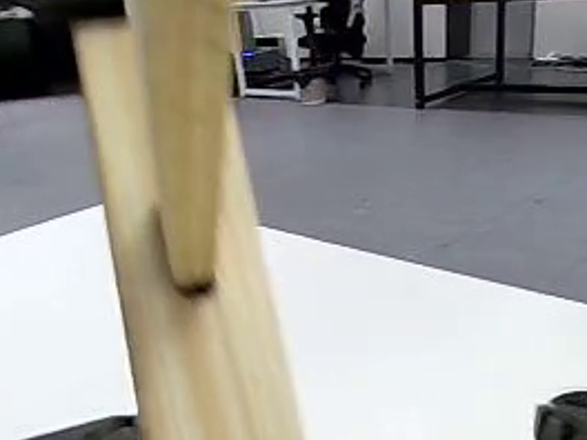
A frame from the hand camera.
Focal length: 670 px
Q1. Does the camera see the spot at [334, 258] at a greater distance than the spot at [247, 392]?
A1. yes

Q2. Between the spot at [472, 367] and the spot at [310, 278], how far is it (mm)?
A2. about 195 mm

Q3. Distance from the spot at [27, 23] to the spot at [247, 392] (mm)?
A3. about 134 mm

Q4. From where this photo was taken, how far away is the spot at [310, 278] (mm)?
A4. about 571 mm

